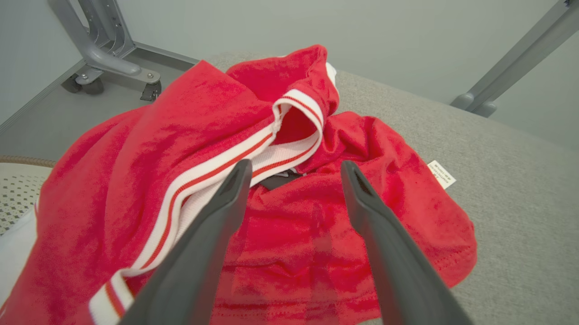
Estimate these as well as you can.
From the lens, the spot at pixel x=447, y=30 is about 44.9 centimetres away.
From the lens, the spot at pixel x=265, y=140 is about 14.2 centimetres away.
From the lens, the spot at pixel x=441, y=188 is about 16.7 centimetres away.
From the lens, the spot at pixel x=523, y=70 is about 46.4 centimetres away.
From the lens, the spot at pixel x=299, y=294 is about 12.7 centimetres away.
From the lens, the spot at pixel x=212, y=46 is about 62.3 centimetres away.
